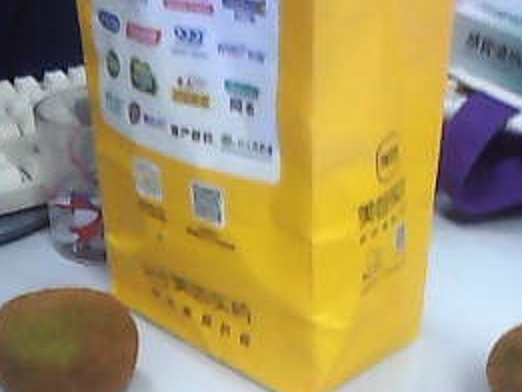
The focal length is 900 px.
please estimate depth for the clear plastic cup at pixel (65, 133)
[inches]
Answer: 20.5 inches
